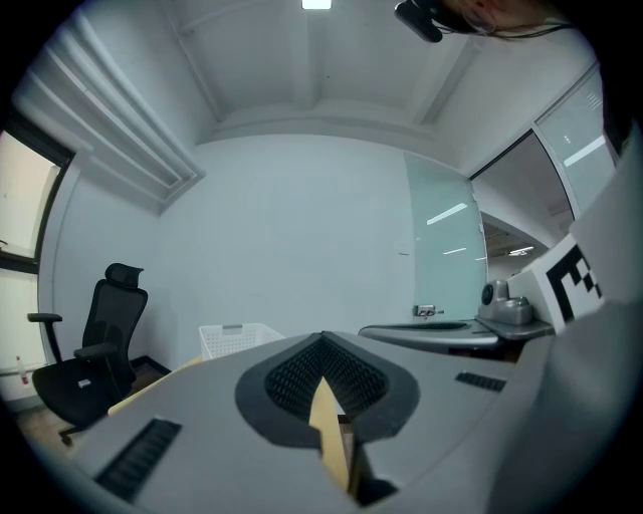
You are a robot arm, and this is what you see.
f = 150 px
What's the z-distance of the basket at (x=232, y=337) from the camera? Measure in m. No need to be exact. Answer in a sentence. The camera sees the basket at (x=232, y=337) at a depth of 0.49 m.
Along the viewing direction, how far away is the spot at (x=438, y=165)? Measure in m. No need to be exact. Answer in a sentence. The camera sees the spot at (x=438, y=165) at a depth of 1.21 m.
Camera-wise, the spot at (x=400, y=137) or the spot at (x=200, y=199), which is closer? Answer in a sentence. Comparing how far the spot at (x=400, y=137) and the spot at (x=200, y=199) are from the camera, the nearer is the spot at (x=200, y=199).
Depth estimate for the spot at (x=255, y=315), please. Measure in m. No need to be exact. Answer in a sentence. The depth of the spot at (x=255, y=315) is 0.98 m.
What is the depth value of the spot at (x=275, y=120)? Measure in m. No need to be exact. Answer in a sentence. Looking through the camera, the spot at (x=275, y=120) is about 1.47 m away.
